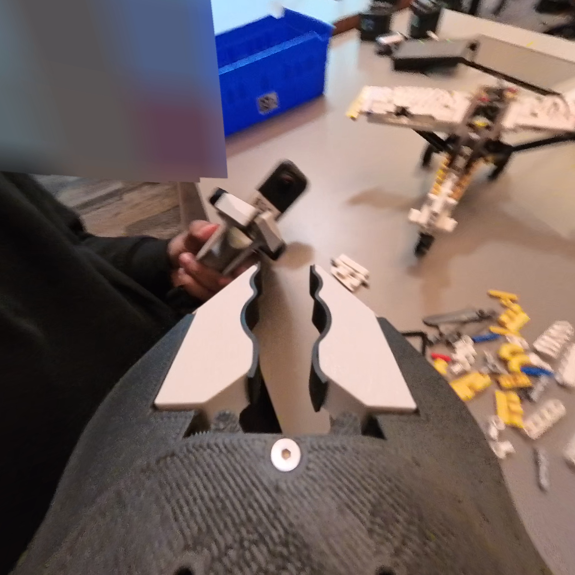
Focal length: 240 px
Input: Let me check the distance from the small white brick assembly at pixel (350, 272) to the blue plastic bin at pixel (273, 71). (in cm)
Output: About 41.2 cm, straight-line.
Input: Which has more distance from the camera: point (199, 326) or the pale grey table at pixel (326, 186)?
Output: The farther one is the pale grey table at pixel (326, 186).
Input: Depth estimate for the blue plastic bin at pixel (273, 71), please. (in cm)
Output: I'd say 43.5 cm.
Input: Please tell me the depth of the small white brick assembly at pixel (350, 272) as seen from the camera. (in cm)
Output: Looks like 28.6 cm.
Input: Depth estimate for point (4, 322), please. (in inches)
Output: 6.6 in.
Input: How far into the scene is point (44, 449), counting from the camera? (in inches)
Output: It's 6.6 in away.
